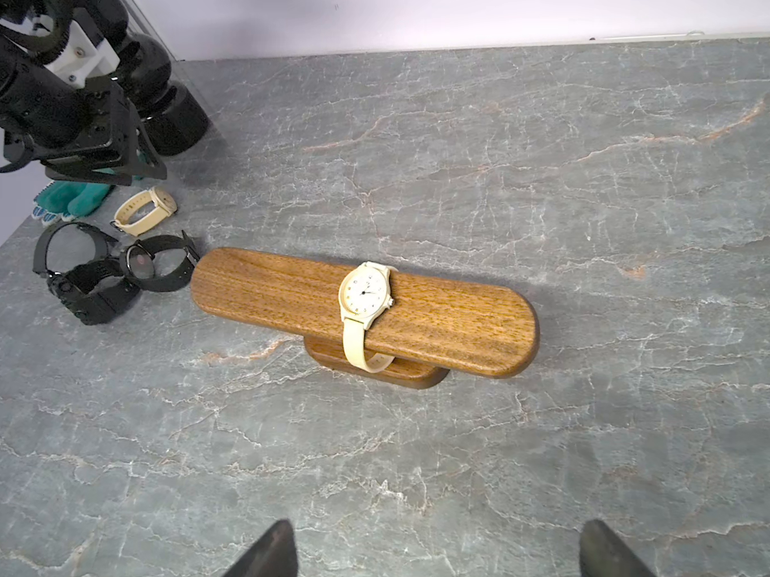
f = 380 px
Query: Which side of the image centre has room free of the strap seen at column 165, row 283, left or right?
Result: right
Query: Should someone who says the strap seen at column 165, row 283 appears right of the gripper in the wrist camera view be corrected?
Result: yes
